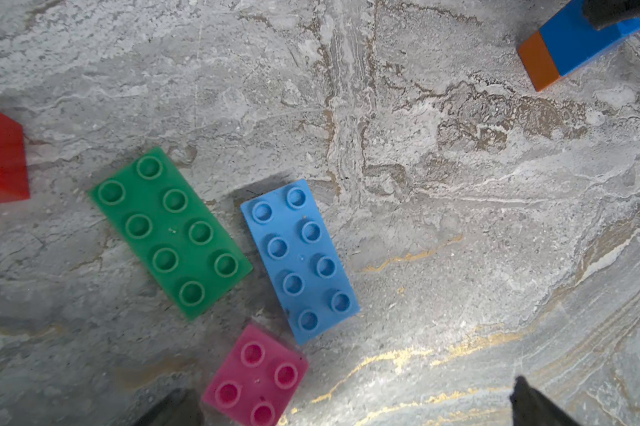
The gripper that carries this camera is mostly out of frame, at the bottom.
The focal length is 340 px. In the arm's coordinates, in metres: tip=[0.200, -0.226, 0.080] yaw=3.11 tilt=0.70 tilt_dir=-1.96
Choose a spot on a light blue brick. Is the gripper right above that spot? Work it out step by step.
Light blue brick: pixel (299, 260)
Spot straight below the gripper: (315, 357)
Gap right in the picture ~ -0.011 m
Gap up in the picture ~ 0.044 m
Picture right, in the arm's axes = (cos(yaw), sin(yaw)) = (cos(3.11), sin(3.11)) = (-1.000, 0.032)
Picture up, in the arm's axes = (-sin(yaw), cos(yaw)) = (-0.032, -1.000)
Move = gap right * picture right + gap up * picture up = -0.011 * (-1.000, 0.032) + 0.044 * (-0.032, -1.000) = (0.010, -0.044) m
Goal = tip + move = (0.200, -0.226) + (0.010, -0.044) = (0.210, -0.270) m
Distance to move = sqrt(0.010**2 + (-0.044)**2) = 0.045 m
Lined up (within 0.02 m)? 0.045 >= 0.02, so no
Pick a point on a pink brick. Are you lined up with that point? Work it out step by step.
Pink brick: pixel (256, 380)
Spot straight below the gripper: (315, 357)
Gap right in the picture ~ -0.028 m
Gap up in the picture ~ -0.004 m
Picture right, in the arm's axes = (cos(yaw), sin(yaw)) = (cos(3.11), sin(3.11)) = (-1.000, 0.032)
Picture up, in the arm's axes = (-sin(yaw), cos(yaw)) = (-0.032, -1.000)
Move = gap right * picture right + gap up * picture up = -0.028 * (-1.000, 0.032) + (-0.004) * (-0.032, -1.000) = (0.028, 0.003) m
Goal = tip + move = (0.200, -0.226) + (0.028, 0.003) = (0.228, -0.223) m
Distance to move = sqrt(0.028**2 + 0.003**2) = 0.028 m
Lined up (within 0.02 m)? 0.028 >= 0.02, so no
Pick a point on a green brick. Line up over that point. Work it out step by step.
Green brick: pixel (169, 232)
Spot straight below the gripper: (315, 357)
Gap right in the picture ~ -0.065 m
Gap up in the picture ~ 0.053 m
Picture right, in the arm's axes = (cos(yaw), sin(yaw)) = (cos(3.11), sin(3.11)) = (-1.000, 0.032)
Picture up, in the arm's axes = (-sin(yaw), cos(yaw)) = (-0.032, -1.000)
Move = gap right * picture right + gap up * picture up = -0.065 * (-1.000, 0.032) + 0.053 * (-0.032, -1.000) = (0.063, -0.055) m
Goal = tip + move = (0.200, -0.226) + (0.063, -0.055) = (0.263, -0.281) m
Distance to move = sqrt(0.063**2 + (-0.055)**2) = 0.084 m
Already lined up (within 0.02 m)? 0.084 >= 0.02, so no
